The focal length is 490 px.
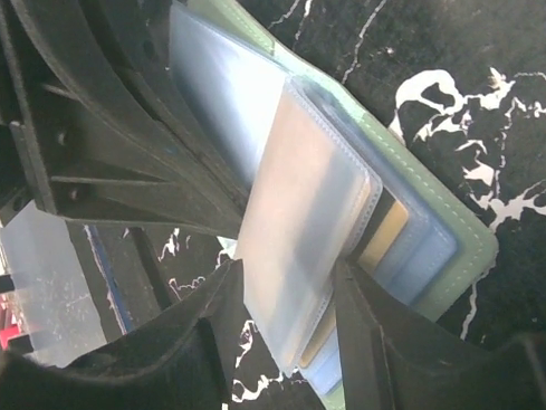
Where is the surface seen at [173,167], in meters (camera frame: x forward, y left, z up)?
(0.181, 0.036, 0.014)

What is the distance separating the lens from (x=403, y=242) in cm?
13.7

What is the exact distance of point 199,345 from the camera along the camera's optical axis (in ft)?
0.28

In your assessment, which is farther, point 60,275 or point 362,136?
point 60,275

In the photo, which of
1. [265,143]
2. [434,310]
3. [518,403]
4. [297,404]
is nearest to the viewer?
[518,403]

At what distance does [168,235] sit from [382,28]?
0.19 m

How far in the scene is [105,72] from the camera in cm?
16.4

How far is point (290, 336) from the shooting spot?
17.4 cm

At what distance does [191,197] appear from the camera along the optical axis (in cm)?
19.3

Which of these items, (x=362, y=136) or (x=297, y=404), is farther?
(x=297, y=404)

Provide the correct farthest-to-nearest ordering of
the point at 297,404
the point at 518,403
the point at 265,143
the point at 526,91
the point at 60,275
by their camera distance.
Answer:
the point at 60,275, the point at 297,404, the point at 265,143, the point at 526,91, the point at 518,403

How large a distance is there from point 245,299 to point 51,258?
409 millimetres

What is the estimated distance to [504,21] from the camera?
11.6 cm

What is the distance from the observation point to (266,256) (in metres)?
0.18

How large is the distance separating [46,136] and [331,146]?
10.3cm

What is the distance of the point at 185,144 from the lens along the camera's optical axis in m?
0.19

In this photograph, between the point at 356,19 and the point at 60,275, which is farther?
the point at 60,275

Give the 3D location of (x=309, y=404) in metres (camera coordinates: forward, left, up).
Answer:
(0.204, -0.016, -0.085)

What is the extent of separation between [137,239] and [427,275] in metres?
0.24

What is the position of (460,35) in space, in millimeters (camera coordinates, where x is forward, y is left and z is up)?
(125, -50, 45)

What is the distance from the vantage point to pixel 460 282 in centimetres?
13.3

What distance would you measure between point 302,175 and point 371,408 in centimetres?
8.4

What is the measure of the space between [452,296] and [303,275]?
48 millimetres
